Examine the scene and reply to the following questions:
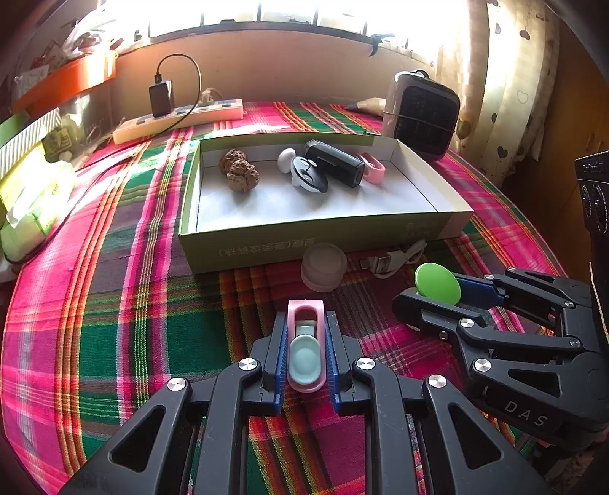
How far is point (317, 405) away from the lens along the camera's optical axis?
10.2cm

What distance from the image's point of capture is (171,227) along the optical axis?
6.59 inches

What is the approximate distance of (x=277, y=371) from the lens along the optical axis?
0.248ft

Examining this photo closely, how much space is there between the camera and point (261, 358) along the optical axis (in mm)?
84

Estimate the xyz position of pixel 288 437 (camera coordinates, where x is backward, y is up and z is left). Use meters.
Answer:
(-0.090, -0.087, 0.008)

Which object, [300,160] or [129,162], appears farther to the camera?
[129,162]

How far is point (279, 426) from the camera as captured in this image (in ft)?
0.305

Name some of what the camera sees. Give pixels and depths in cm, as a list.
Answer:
- pink clip (305, 343): 10.0 cm

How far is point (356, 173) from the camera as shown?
0.208 meters

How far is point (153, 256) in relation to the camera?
14.8 cm

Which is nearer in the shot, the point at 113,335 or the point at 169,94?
the point at 113,335

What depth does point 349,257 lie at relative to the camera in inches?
6.55

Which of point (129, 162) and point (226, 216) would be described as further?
point (129, 162)

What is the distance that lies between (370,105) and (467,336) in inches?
21.09

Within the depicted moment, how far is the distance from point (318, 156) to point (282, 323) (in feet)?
0.581

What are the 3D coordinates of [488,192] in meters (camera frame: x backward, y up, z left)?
(-0.302, 0.115, -0.320)

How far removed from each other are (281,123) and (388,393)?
39.3 centimetres

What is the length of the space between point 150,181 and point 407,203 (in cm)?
27.7
